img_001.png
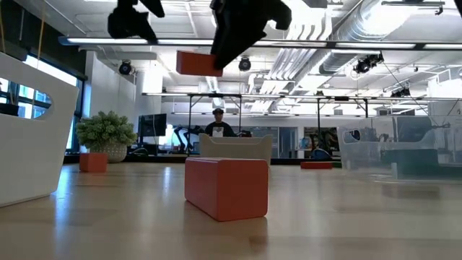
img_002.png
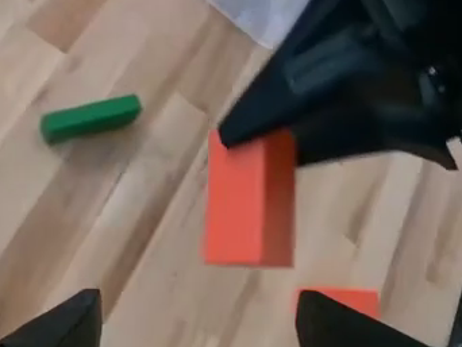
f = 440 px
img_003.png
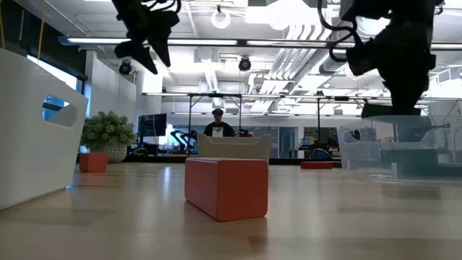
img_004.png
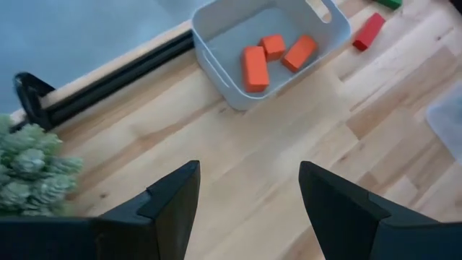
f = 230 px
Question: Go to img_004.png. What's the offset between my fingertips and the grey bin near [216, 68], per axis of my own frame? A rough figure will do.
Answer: Left: 3 cm; up: 3 cm; forward: 21 cm.

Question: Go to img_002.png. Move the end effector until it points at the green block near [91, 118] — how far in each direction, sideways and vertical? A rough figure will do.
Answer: Left: 7 cm; up: 3 cm.

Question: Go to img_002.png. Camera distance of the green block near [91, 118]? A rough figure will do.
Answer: About 32 cm.

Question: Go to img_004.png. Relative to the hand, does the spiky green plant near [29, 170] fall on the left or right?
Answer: Left.

